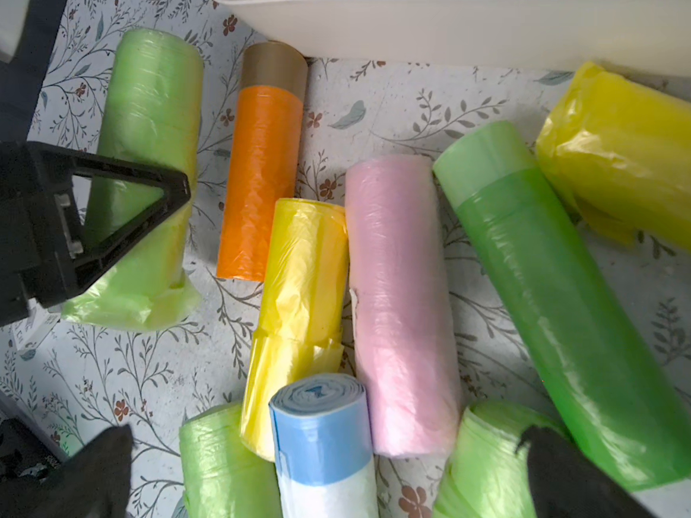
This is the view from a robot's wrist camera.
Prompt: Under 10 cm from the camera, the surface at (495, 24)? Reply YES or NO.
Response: NO

